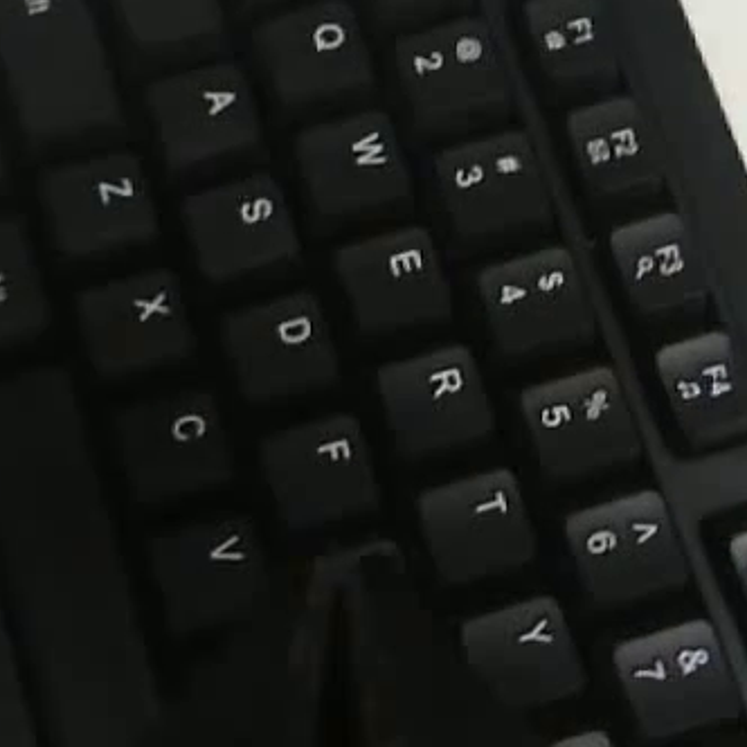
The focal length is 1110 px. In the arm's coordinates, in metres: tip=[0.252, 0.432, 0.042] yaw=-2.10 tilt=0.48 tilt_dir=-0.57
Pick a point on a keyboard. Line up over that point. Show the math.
Keyboard: pixel (250, 232)
Spot straight below the gripper: (324, 662)
Error right in the image: about -0.011 m
Error up in the image: about 0.061 m
Image right, in the arm's axes = (cos(yaw), sin(yaw)) = (cos(-2.10), sin(-2.10)) = (-0.505, -0.863)
Image up, in the arm's axes = (-sin(yaw), cos(yaw)) = (0.863, -0.505)
Move = error right * image right + error up * image up = -0.011 * (-0.505, -0.863) + 0.061 * (0.863, -0.505) = (0.058, -0.021) m
New position = tip + move = (0.252, 0.432) + (0.058, -0.021) = (0.310, 0.411) m
Distance to move = sqrt(0.058^2 + (-0.021)^2) = 0.062 m
Already lined up (within 0.02 m)? 0.062 >= 0.02, so no
